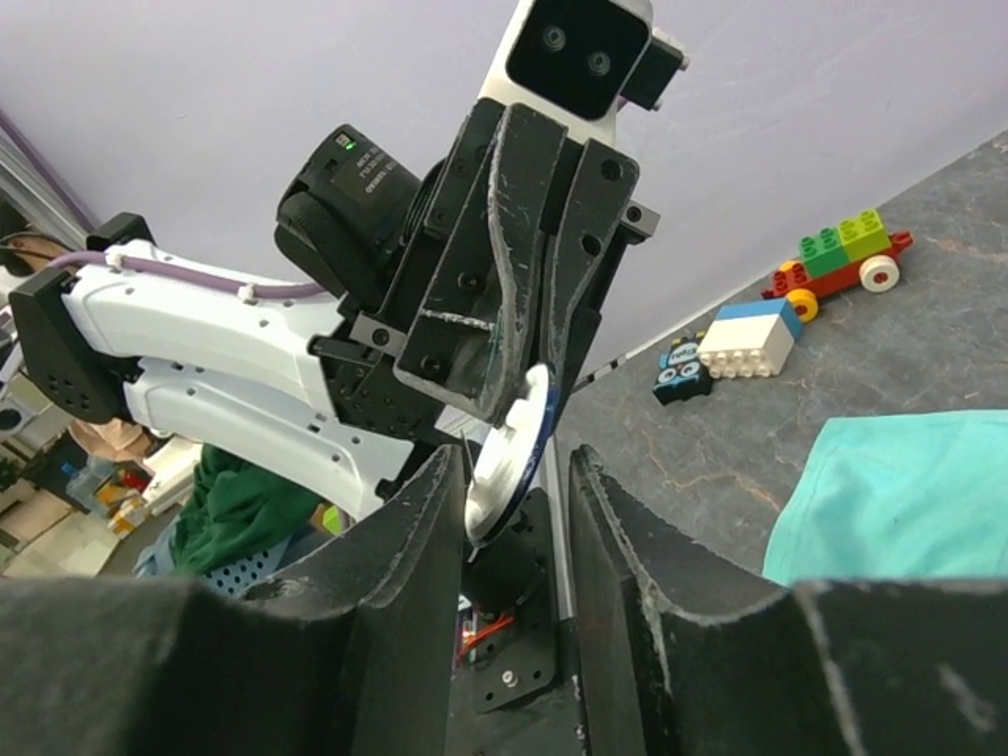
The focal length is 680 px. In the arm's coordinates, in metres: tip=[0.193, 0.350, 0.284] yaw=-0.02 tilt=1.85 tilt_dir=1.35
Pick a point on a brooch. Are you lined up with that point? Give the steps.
Brooch: pixel (520, 433)
Going straight down, the gripper lands at: (515, 456)
Error right in the image: about 0.005 m
Error up in the image: about -0.002 m
Image right, in the arm's axes = (cos(yaw), sin(yaw)) = (cos(-0.02), sin(-0.02)) = (1.000, -0.020)
Image up, in the arm's axes = (-sin(yaw), cos(yaw)) = (0.020, 1.000)
Move = error right * image right + error up * image up = 0.005 * (1.000, -0.020) + (-0.002) * (0.020, 1.000) = (0.005, -0.002) m
Target = tip + move = (0.193, 0.350) + (0.005, -0.002) = (0.198, 0.348) m
Length of the move = sqrt(0.005^2 + (-0.002)^2) = 0.005 m
Lined up (within 0.02 m)? 0.005 < 0.02, so yes
